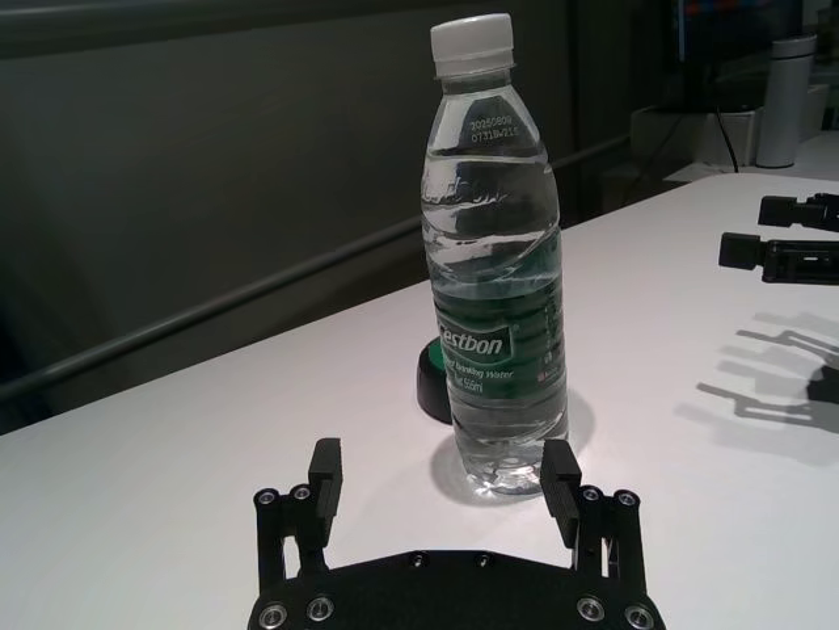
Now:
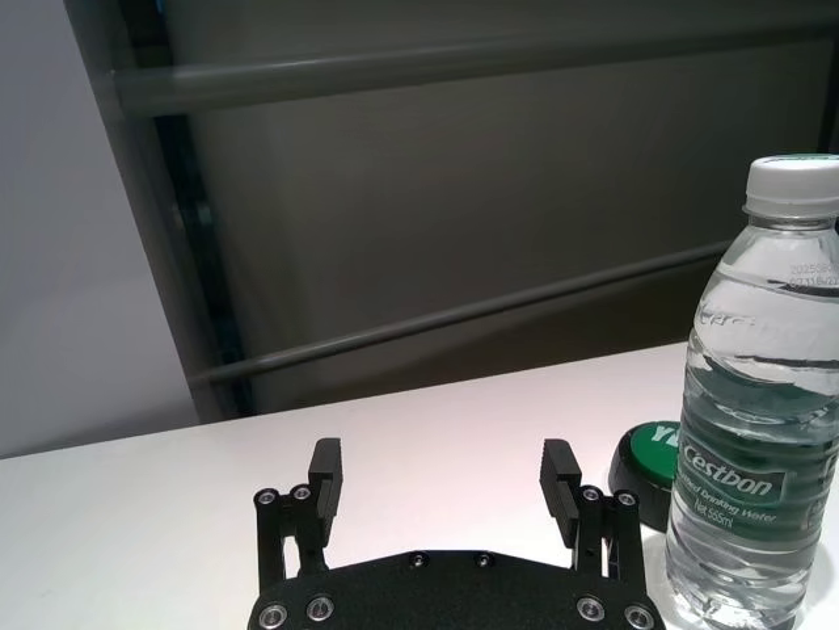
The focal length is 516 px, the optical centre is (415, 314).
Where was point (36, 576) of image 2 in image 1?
out of view
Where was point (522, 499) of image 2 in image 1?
[337, 428]
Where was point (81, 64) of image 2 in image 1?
out of view
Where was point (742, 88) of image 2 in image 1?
hidden
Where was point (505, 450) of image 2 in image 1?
[318, 390]
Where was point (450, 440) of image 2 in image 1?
[262, 395]
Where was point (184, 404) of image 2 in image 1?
out of view
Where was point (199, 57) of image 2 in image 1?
out of view
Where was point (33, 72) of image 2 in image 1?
out of view
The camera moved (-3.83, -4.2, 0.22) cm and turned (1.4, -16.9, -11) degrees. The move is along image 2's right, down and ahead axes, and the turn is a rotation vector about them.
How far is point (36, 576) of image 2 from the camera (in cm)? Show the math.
Match in image 1: out of view, so can't triangulate
Depth by eye ≈ 33.9 cm
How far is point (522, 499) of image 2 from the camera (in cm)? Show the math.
Match in image 1: (337, 428)
Lens distortion: small
Corrected for the turn = (337, 428) rotated by (-1.4, 16.9, 11) degrees = (468, 438)
Shift in y = 438 − 499 = -61 px
Pixels from centre = 438 − 314 = 124 px
Depth = (focal length × move down − pixels from centre × move ahead) ÷ shift = (516 × (-4.2) − 124 × 0.22) ÷ (-61) = (-2167.2 − 27.28) ÷ (-61) = -2194.48 ÷ (-61) = 36.0 cm
